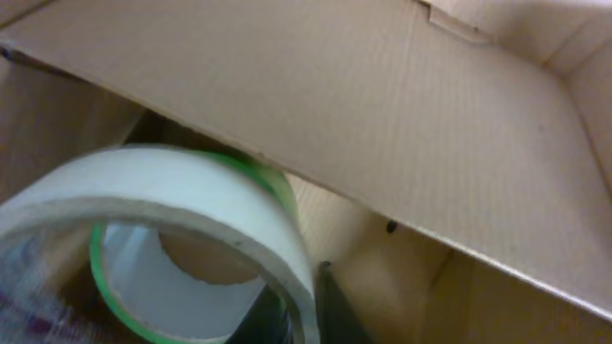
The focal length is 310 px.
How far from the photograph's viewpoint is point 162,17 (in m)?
0.093

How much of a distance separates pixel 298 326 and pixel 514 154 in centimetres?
9.6

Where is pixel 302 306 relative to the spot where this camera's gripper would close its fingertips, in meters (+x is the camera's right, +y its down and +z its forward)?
(0.000, 0.000, -0.015)

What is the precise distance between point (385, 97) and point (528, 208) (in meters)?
0.057

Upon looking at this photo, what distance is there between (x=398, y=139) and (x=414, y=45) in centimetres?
6.1

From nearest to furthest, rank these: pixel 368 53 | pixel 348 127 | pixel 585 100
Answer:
pixel 348 127
pixel 368 53
pixel 585 100

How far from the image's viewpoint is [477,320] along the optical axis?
0.139m

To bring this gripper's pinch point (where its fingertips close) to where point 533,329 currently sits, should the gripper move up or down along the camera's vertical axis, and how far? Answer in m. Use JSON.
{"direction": "down", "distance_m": 0.023}

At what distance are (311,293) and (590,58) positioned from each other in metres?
0.179

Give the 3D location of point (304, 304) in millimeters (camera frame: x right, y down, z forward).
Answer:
(0, 34, 80)

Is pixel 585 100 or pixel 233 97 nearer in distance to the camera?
pixel 233 97

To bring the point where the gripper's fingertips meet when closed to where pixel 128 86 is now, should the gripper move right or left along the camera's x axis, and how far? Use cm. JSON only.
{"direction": "left", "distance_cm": 4.2}

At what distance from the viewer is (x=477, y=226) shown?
0.282 ft

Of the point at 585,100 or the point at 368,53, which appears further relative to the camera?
the point at 585,100

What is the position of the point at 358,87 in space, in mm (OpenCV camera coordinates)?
(18, -28, 104)

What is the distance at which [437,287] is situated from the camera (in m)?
0.181

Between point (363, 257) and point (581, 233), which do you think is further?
point (363, 257)

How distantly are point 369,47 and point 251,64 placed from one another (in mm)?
52

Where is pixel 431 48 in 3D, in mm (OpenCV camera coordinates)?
(57, -54, 136)

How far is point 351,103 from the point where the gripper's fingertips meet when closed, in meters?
0.058

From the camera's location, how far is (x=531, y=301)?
4.65 inches

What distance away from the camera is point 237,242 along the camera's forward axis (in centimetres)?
7.1

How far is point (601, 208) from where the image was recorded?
4.29 inches

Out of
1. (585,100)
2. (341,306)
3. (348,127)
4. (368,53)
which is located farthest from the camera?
(585,100)

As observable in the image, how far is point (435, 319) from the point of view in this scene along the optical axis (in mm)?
169

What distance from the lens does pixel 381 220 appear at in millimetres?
183

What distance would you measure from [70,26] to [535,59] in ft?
0.666
